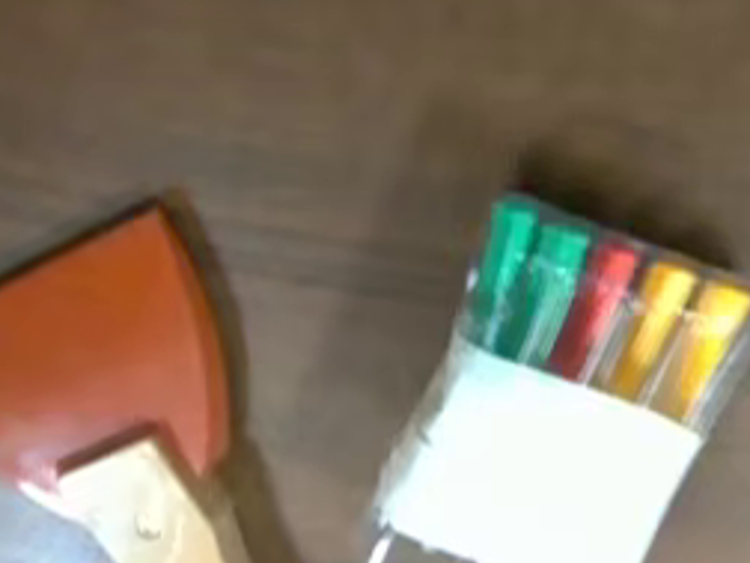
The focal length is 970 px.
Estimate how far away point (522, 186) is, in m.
0.24
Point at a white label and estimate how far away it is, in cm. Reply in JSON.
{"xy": [534, 475], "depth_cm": 23.3}
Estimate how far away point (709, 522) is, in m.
0.27
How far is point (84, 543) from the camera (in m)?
0.29
